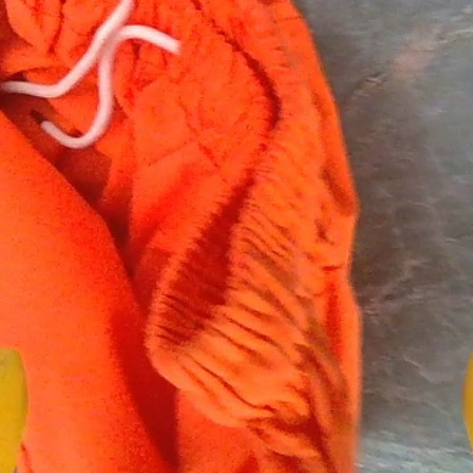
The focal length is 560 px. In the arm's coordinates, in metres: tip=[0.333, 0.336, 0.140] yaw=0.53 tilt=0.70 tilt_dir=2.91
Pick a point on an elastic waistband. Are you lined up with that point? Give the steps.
Elastic waistband: pixel (238, 255)
Spot straight below the gripper: (421, 266)
Error right in the image ≈ -0.015 m
Error up in the image ≈ 0.016 m
Image right, in the arm's axes = (cos(yaw), sin(yaw)) = (cos(0.53), sin(0.53)) = (0.863, 0.506)
Image up, in the arm's axes = (-sin(yaw), cos(yaw)) = (-0.506, 0.863)
Move = error right * image right + error up * image up = -0.015 * (0.863, 0.506) + 0.016 * (-0.506, 0.863) = (-0.021, 0.006) m
Target = tip + move = (0.333, 0.336) + (-0.021, 0.006) = (0.312, 0.342) m
Distance to move = sqrt((-0.021)^2 + 0.006^2) = 0.022 m
Lined up (within 0.02 m)? 0.022 >= 0.02, so no
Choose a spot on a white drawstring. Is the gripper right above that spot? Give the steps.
White drawstring: pixel (85, 65)
Spot straight below the gripper: (421, 266)
Error right in the image ≈ -0.117 m
Error up in the image ≈ 0.075 m
Image right, in the arm's axes = (cos(yaw), sin(yaw)) = (cos(0.53), sin(0.53)) = (0.863, 0.506)
Image up, in the arm's axes = (-sin(yaw), cos(yaw)) = (-0.506, 0.863)
Move = error right * image right + error up * image up = -0.117 * (0.863, 0.506) + 0.075 * (-0.506, 0.863) = (-0.139, 0.006) m
Target = tip + move = (0.333, 0.336) + (-0.139, 0.006) = (0.194, 0.342) m
Distance to move = sqrt((-0.139)^2 + 0.006^2) = 0.139 m
Lined up (within 0.02 m)? 0.139 >= 0.02, so no
